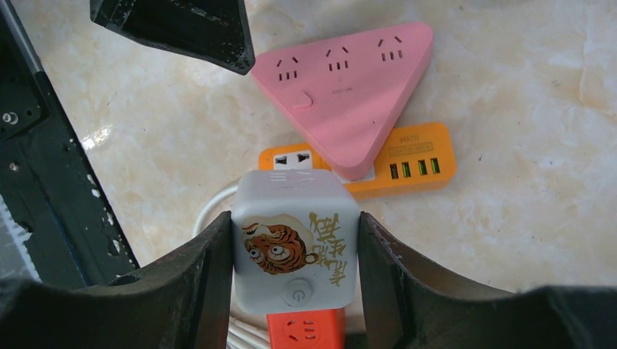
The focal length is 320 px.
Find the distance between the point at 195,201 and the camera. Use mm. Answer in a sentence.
The camera sees the point at 195,201 at a depth of 324 mm.
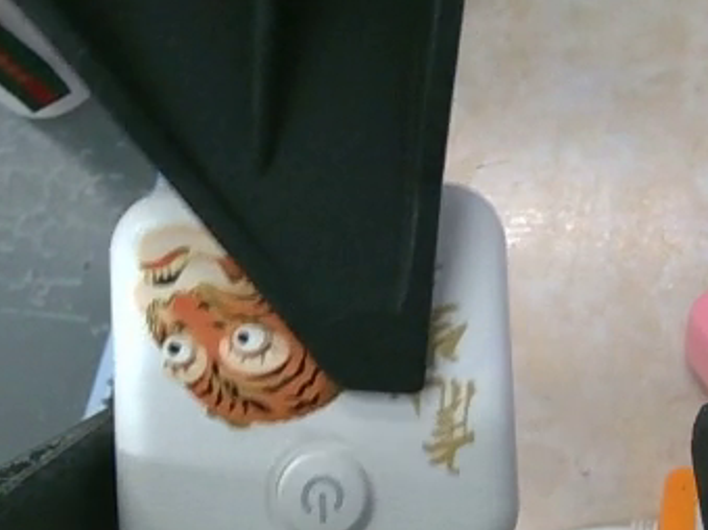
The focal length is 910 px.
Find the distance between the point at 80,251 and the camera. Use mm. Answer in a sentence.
The camera sees the point at 80,251 at a depth of 532 mm.
